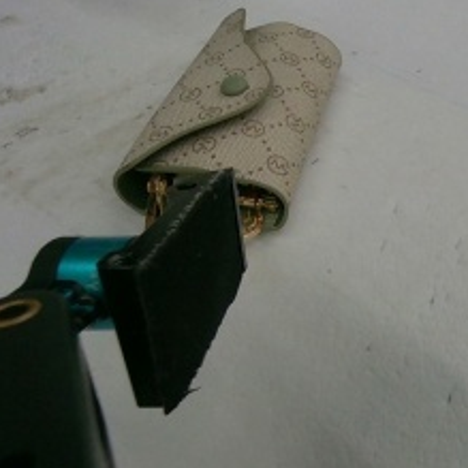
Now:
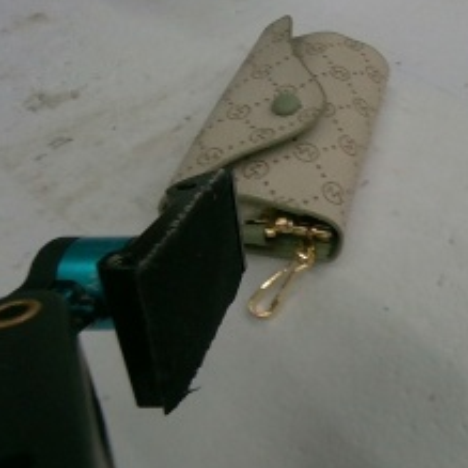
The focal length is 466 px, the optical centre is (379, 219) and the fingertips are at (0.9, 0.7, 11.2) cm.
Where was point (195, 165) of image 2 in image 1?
[146, 142]
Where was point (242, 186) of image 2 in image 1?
[192, 161]
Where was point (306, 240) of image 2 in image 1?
[254, 210]
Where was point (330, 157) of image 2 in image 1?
[276, 133]
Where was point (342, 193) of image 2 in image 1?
[288, 165]
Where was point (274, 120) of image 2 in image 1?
[223, 100]
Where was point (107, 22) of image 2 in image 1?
[76, 22]
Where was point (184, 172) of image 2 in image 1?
[137, 148]
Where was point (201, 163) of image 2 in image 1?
[152, 139]
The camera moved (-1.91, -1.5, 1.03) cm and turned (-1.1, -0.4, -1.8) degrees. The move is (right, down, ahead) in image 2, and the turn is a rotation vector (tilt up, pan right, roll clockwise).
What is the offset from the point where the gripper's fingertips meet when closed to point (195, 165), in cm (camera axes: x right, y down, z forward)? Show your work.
In image 1: (146, 142)
Lens distortion: small
Without the rotation = (146, 142) rotated by (1.1, 0.4, 1.8) degrees = (152, 126)
Disparity in x = 152 - 195 = -43 px
Pixels from centre = 152 - 379 = -227 px
Depth = (focal length * move right - pixels from centre * move ahead) / disparity = (466 * (-1.91) - (-227) * 1.03) / (-43) = (-890.06 - (-233.81)) / (-43) = -656.25 / (-43) = 15.3 cm
Right of the camera = (x - centre x) * depth / focal length = (195 - 379) * 15.3 / 466 = -6.0 cm
Down from the camera = (y - centre y) * depth / focal length = (165 - 219) * 15.3 / 466 = -1.8 cm
Offset = (right, down, depth) - fingertips = (-6.0, -1.8, 15.3) - (0.9, 0.7, 11.2) = (-6.9, -2.5, 4.1) cm
If I closed now, would that point be between the fingertips? no
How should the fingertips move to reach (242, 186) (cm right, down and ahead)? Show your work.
In image 1: (192, 161)
Lens distortion: small
Without the rotation = (192, 161) rotated by (1.1, 0.4, 1.8) degrees = (197, 146)
Disparity in x = 197 - 242 = -45 px
Pixels from centre = 197 - 379 = -182 px
Depth = (focal length * move right - pixels from centre * move ahead) / disparity = (466 * (-1.91) - (-182) * 1.03) / (-45) = (-890.06 - (-187.46)) / (-45) = -702.6 / (-45) = 15.6 cm
Right of the camera = (x - centre x) * depth / focal length = (242 - 379) * 15.6 / 466 = -4.6 cm
Down from the camera = (y - centre y) * depth / focal length = (186 - 219) * 15.6 / 466 = -1.1 cm
Offset = (right, down, depth) - fingertips = (-4.6, -1.1, 15.6) - (0.9, 0.7, 11.2) = (-5.5, -1.8, 4.4) cm
If I closed now, would that point be between the fingertips? no
